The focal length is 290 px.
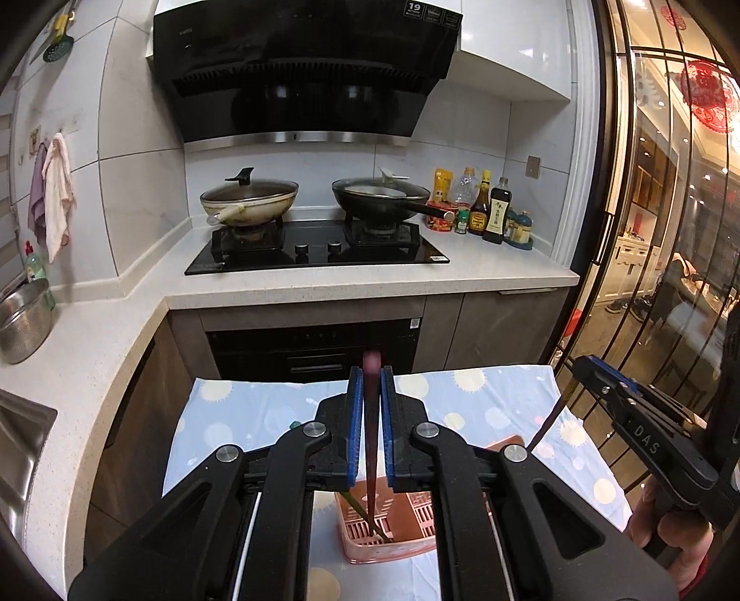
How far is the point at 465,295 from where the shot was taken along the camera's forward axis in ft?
2.569

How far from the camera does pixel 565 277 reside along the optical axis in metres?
0.849

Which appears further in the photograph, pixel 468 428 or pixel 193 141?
pixel 193 141

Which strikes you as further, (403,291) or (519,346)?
(519,346)

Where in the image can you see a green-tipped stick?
(364, 514)

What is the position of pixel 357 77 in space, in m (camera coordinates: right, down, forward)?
(-0.044, -0.722, 0.715)

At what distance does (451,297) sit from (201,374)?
2.512 ft

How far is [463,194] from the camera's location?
114.3 centimetres

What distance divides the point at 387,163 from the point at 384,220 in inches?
15.64

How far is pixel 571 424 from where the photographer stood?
0.399 m

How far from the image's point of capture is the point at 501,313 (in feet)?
2.827

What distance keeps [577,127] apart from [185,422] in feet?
4.590

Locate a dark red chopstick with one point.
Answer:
(371, 444)

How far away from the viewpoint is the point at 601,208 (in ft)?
2.528

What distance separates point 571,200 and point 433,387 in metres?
0.907

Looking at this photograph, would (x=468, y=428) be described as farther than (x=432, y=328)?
No

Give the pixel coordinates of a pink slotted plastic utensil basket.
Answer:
[389,527]

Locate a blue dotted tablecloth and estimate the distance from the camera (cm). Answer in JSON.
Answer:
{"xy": [259, 416], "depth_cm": 39.0}

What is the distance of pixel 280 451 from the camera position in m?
0.064

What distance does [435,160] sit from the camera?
113.2cm

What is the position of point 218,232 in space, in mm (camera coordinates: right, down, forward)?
(-466, -207, 766)
